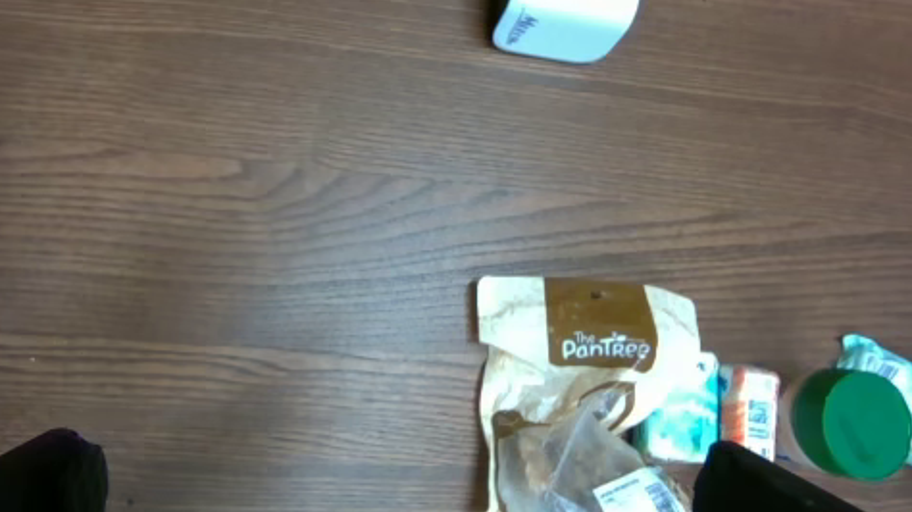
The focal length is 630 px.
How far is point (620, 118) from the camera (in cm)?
47.8
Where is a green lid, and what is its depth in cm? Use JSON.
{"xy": [849, 409], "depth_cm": 37.9}
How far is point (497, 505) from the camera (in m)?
0.39
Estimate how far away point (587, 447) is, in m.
0.40
